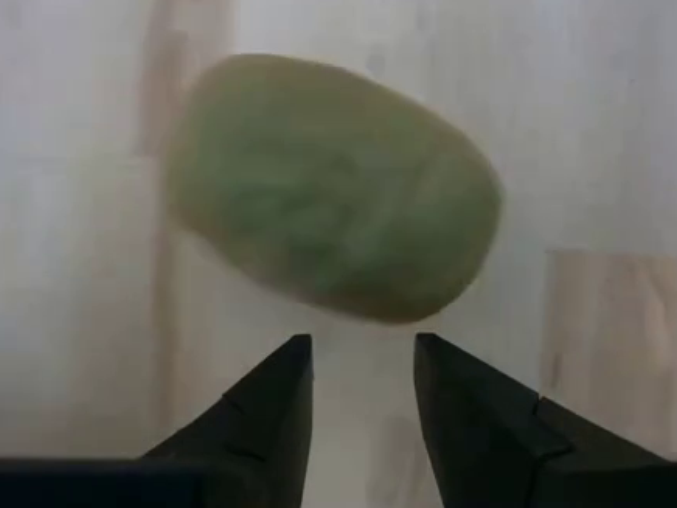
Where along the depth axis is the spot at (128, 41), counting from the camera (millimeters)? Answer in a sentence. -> The camera is separated from the spot at (128, 41) by 128 millimeters.
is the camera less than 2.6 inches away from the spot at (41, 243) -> No.
